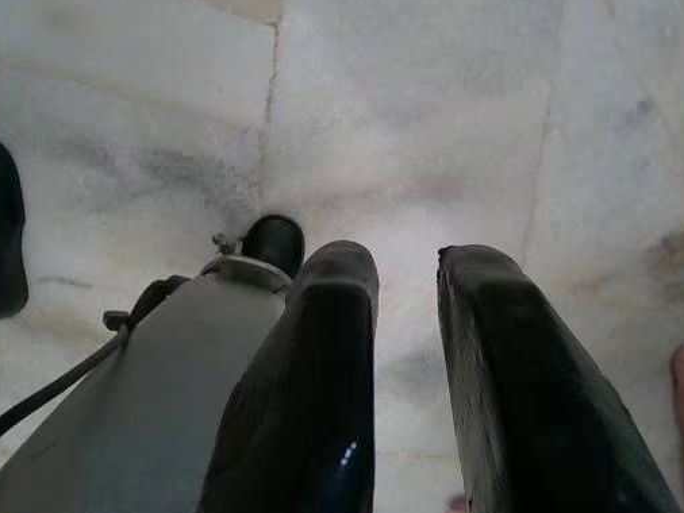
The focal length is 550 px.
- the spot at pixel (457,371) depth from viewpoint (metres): 0.084
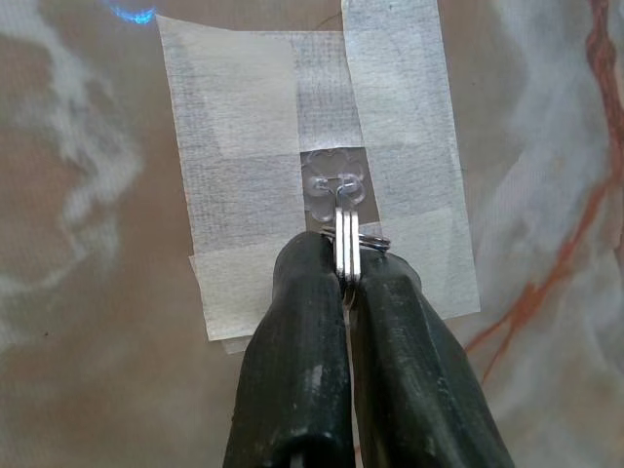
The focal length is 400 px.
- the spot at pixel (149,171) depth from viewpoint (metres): 0.111
